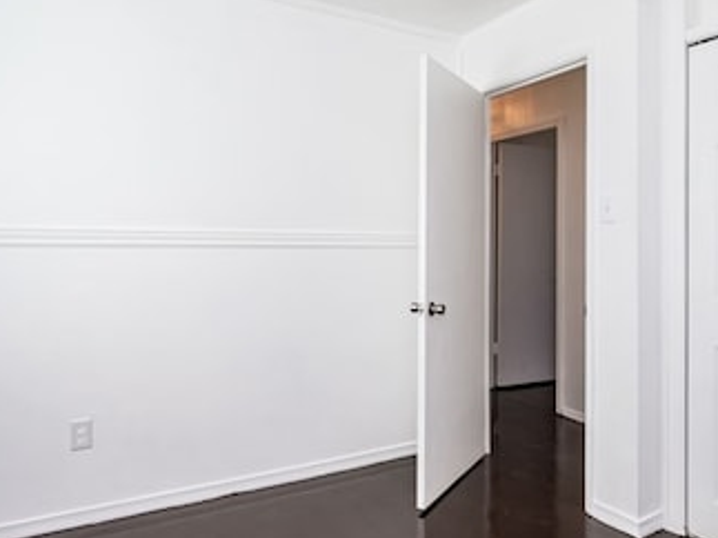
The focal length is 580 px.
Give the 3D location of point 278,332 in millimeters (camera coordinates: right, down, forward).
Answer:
(-381, 305, 2926)

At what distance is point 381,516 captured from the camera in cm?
258

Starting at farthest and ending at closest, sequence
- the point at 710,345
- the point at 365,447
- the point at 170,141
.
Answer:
the point at 365,447 > the point at 170,141 > the point at 710,345

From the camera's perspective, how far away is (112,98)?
2.55 m

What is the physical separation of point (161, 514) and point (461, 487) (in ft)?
4.52

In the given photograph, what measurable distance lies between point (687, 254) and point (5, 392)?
278 cm

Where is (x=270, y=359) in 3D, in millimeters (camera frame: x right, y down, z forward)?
(-421, 432, 2907)

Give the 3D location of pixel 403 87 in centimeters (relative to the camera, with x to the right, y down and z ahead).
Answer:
(26, -103, 324)

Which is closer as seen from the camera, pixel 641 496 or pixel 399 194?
pixel 641 496

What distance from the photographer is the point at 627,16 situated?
2296 millimetres

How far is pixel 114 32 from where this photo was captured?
2.54m

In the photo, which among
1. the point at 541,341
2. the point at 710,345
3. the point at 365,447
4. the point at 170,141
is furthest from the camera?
the point at 541,341

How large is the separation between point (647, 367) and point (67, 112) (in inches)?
103

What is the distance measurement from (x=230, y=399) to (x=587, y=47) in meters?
2.30

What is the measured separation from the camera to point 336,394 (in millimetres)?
3081

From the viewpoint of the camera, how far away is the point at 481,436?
128 inches

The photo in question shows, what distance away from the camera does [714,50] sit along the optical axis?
7.13 feet

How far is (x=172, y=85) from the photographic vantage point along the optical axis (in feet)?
8.73

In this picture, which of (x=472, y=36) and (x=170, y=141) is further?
(x=472, y=36)

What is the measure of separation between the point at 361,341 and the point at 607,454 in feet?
4.34

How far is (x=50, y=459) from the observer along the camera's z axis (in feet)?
8.16

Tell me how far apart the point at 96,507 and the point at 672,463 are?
94.8 inches
